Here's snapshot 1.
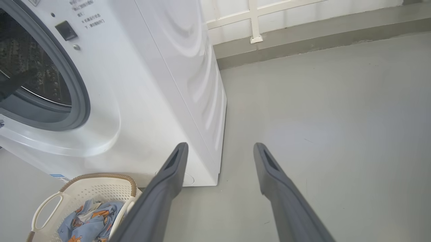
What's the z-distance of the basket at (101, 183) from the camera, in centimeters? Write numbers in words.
forty-eight centimetres
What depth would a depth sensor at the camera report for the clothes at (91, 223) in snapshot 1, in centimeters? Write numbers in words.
forty-two centimetres
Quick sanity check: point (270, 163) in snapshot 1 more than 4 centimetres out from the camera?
yep
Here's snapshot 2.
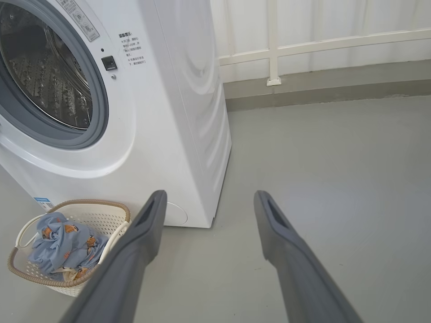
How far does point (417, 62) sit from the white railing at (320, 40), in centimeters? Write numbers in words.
forty-seven centimetres
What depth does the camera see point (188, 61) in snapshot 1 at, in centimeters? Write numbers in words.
thirty-five centimetres
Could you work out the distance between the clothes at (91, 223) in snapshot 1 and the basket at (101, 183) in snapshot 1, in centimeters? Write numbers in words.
eleven centimetres
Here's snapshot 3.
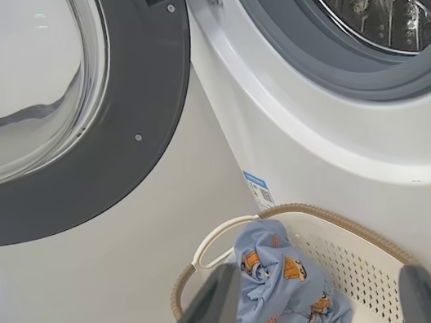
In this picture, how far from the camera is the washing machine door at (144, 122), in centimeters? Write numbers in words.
fifty centimetres
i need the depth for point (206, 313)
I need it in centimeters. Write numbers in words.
eight centimetres
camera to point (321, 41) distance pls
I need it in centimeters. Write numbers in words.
forty-two centimetres
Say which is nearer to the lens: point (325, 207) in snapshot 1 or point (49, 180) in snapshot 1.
point (325, 207) in snapshot 1
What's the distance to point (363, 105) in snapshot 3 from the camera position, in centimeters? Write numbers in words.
thirty-seven centimetres
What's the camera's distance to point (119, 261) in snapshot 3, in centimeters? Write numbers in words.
eighty-two centimetres
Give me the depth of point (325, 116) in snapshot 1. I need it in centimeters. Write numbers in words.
fifty-five centimetres
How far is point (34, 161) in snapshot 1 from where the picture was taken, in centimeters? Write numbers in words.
forty-seven centimetres
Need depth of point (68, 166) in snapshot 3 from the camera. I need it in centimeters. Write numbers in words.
fifty centimetres
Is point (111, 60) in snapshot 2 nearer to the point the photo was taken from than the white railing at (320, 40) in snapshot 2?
yep
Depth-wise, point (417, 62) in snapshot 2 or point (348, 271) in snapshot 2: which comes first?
point (348, 271) in snapshot 2
